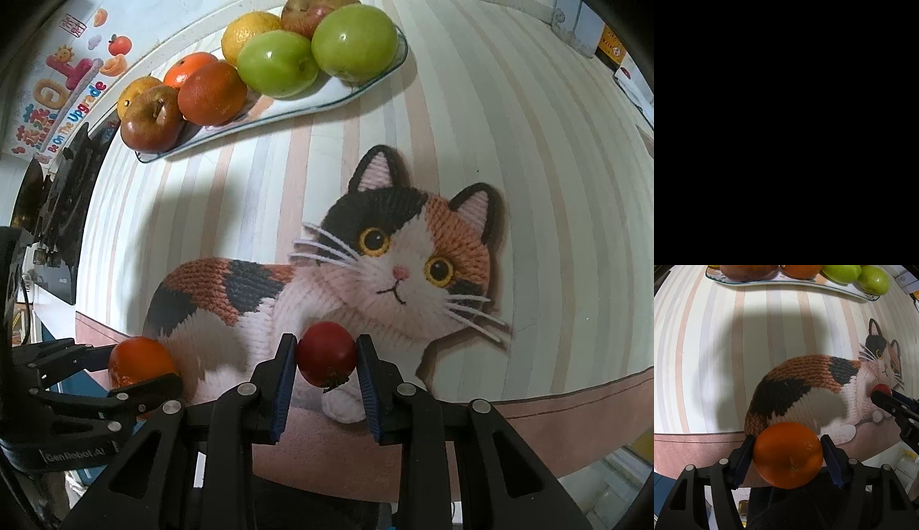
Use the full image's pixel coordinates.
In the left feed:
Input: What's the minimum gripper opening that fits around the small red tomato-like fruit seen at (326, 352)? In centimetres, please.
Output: approx. 2.8 centimetres
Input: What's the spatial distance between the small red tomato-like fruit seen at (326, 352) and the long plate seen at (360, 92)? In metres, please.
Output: approx. 0.142 metres
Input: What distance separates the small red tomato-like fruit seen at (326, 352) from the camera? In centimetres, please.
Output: approx. 10.4 centimetres
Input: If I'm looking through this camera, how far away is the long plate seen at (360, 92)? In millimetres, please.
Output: approx. 117 millimetres
